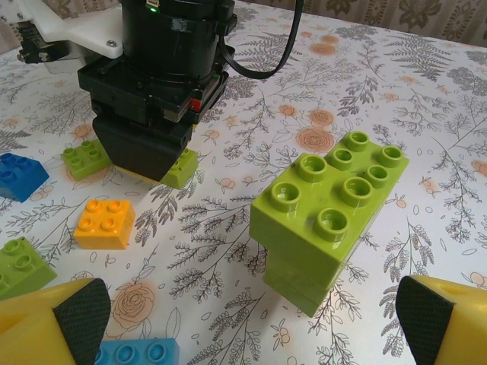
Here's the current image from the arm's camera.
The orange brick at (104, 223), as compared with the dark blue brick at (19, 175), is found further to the right in the image.
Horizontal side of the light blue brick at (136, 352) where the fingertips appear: right
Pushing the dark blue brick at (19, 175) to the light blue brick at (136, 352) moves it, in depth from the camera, closer
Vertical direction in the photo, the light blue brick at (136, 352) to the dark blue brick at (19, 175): up.
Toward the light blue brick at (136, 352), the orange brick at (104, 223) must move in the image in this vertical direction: down.
